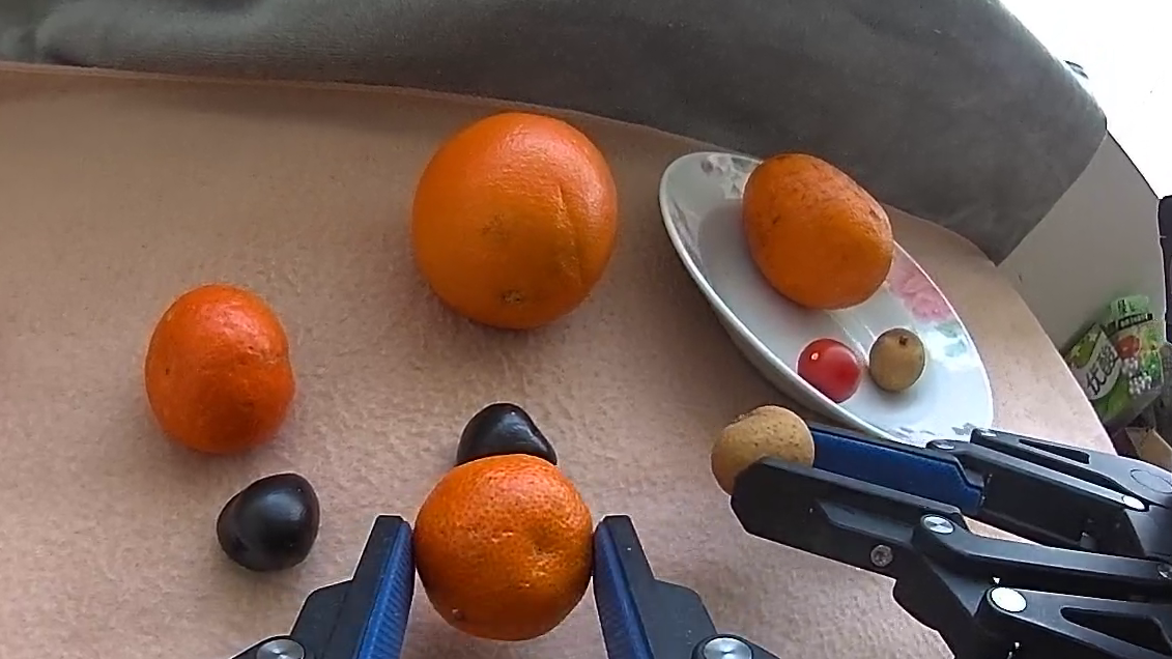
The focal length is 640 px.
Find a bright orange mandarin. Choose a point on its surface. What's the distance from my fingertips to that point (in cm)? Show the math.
Where the fingertips would meet: pixel (502, 535), depth ≈ 13.1 cm
Bright orange mandarin: pixel (502, 534), depth ≈ 11.0 cm
Forward = object depth - fingertip depth = 11.0 - 13.1 = -2.1 cm
Right of the fingertips ≈ 0.0 cm
Down from the fingertips ≈ -0.6 cm
Straight-line distance = sqrt(forward^2 + right^2 + down^2) = sqrt((-2.1)^2 + 0.0^2 + (-0.6)^2) = 2.2 cm
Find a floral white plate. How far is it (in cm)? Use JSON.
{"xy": [950, 403], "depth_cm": 22.7}
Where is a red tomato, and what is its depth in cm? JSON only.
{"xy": [829, 366], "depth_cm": 21.4}
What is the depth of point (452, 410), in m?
0.179
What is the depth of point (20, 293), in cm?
15.4
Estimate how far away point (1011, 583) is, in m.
0.085
